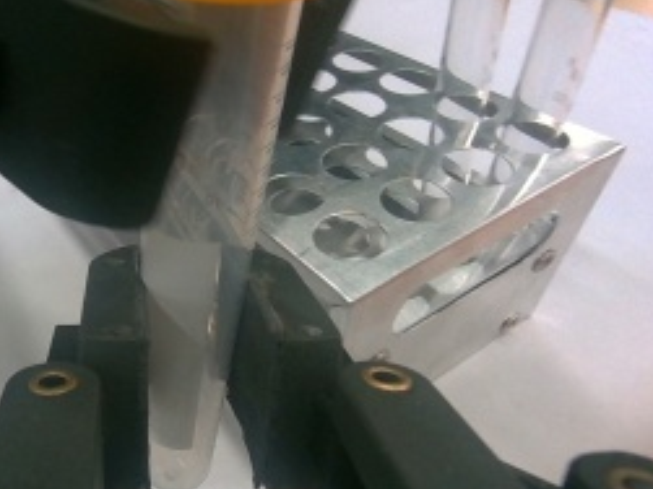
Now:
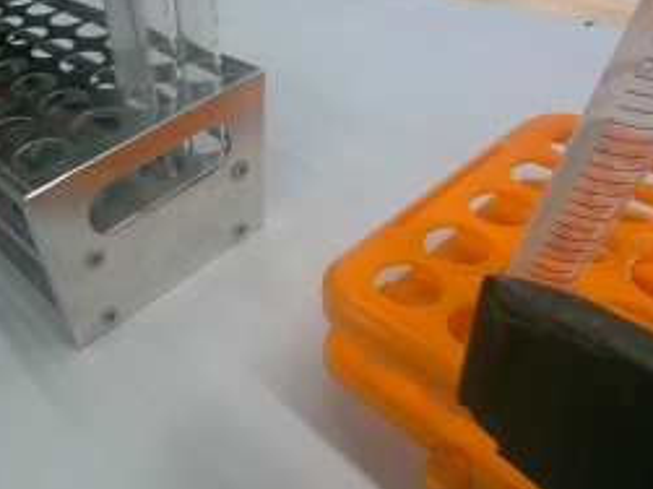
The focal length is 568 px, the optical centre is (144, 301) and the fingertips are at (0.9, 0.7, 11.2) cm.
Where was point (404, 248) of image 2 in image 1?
out of view
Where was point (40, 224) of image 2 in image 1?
[350, 328]
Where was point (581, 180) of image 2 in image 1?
out of view
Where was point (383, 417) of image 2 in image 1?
out of view
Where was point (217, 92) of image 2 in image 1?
[565, 176]
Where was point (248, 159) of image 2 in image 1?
[557, 249]
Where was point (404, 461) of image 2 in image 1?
out of view
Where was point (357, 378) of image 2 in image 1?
out of view
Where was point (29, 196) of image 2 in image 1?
[352, 300]
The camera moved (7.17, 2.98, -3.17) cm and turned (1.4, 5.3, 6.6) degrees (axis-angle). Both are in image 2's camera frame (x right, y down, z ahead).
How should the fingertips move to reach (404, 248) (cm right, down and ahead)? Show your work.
Match in image 1: out of view, so can't triangulate
Depth: about 16.5 cm
Right of the camera = (x - centre x) * depth / focal length = (404 - 144) * 16.5 / 568 = 7.6 cm
Down from the camera = (y - centre y) * depth / focal length = (248 - 301) * 16.5 / 568 = -1.5 cm
From the fingertips = (right, down, depth) - fingertips = (7.6, -1.5, 16.5) - (0.9, 0.7, 11.2) = (6.7, -2.2, 5.3) cm
Between the fingers? no
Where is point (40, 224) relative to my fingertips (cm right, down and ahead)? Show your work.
Match in image 1: (350, 328)
Lens distortion: small
Without the rotation = (350, 328) rotated by (-1.4, -5.3, -6.6) degrees = (295, 321)
Disparity in x = 295 - 40 = 255 px
Pixels from centre = 295 - 144 = 151 px
Depth = (focal length * move right - pixels from centre * move ahead) / disparity = (568 * 7.17 - 151 * (-3.17)) / 255 = (4072.56 - (-478.67)) / 255 = 4551.23 / 255 = 17.8 cm
Right of the camera = (x - centre x) * depth / focal length = (40 - 144) * 17.8 / 568 = -3.3 cm
Down from the camera = (y - centre y) * depth / focal length = (224 - 301) * 17.8 / 568 = -2.4 cm
From the fingertips = (right, down, depth) - fingertips = (-3.3, -2.4, 17.8) - (0.9, 0.7, 11.2) = (-4.2, -3.1, 6.6) cm
Between the fingers? no
